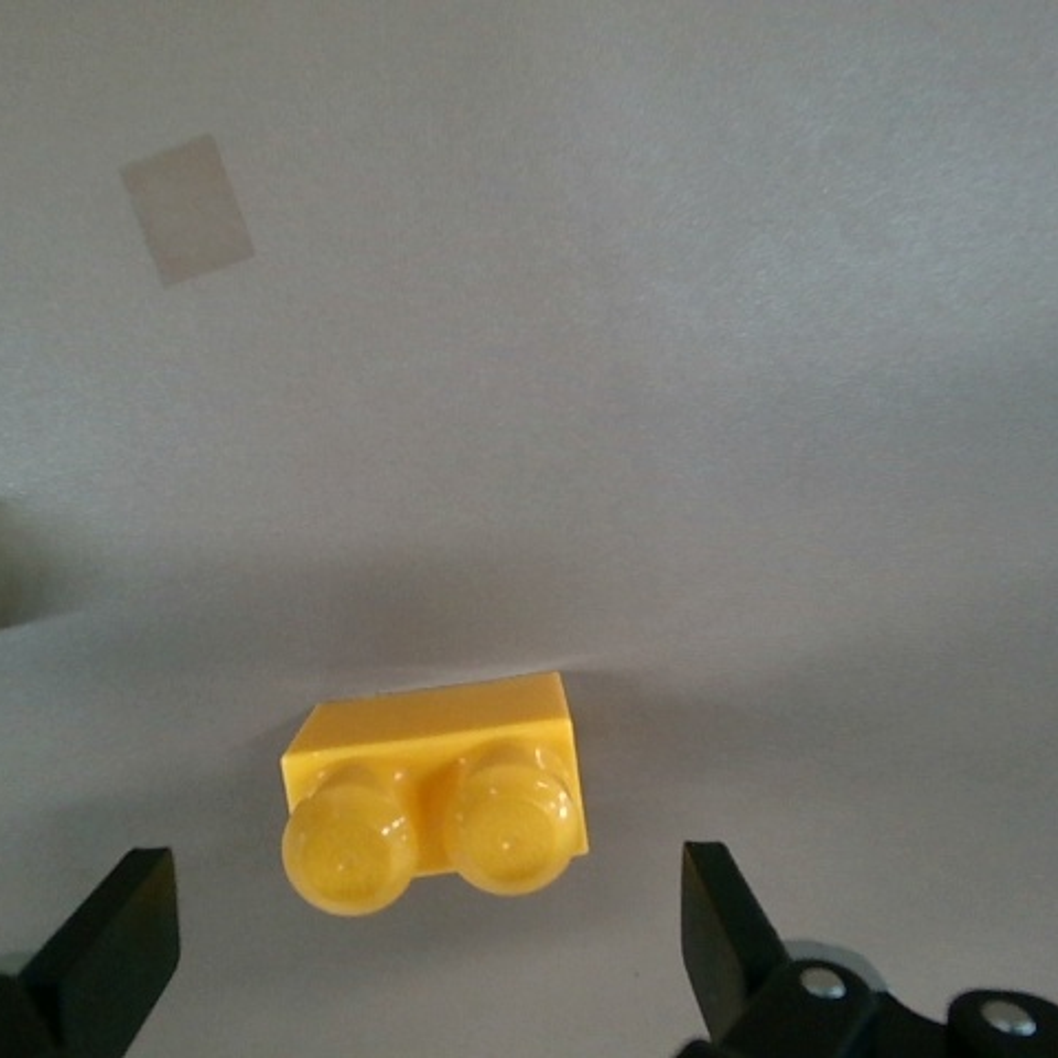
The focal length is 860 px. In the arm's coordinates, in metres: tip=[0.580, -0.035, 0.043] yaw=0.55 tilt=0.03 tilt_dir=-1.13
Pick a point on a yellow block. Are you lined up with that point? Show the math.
Yellow block: at (415, 783)
Going straight down, the gripper lands at: (435, 850)
Offset right in the picture ≈ -0.005 m
Offset up in the picture ≈ 0.009 m
Picture right, in the arm's axes = (cos(yaw), sin(yaw)) = (cos(0.55), sin(0.55)) = (0.853, 0.523)
Picture up, in the arm's axes = (-sin(yaw), cos(yaw)) = (-0.523, 0.853)
Move = offset right * picture right + offset up * picture up = -0.005 * (0.853, 0.523) + 0.009 * (-0.523, 0.853) = (-0.009, 0.005) m
Target = tip + move = (0.580, -0.035) + (-0.009, 0.005) = (0.571, -0.030) m
Distance to move = sqrt((-0.009)^2 + 0.005^2) = 0.010 m
Lined up (within 0.02 m)? 0.010 < 0.02, so yes
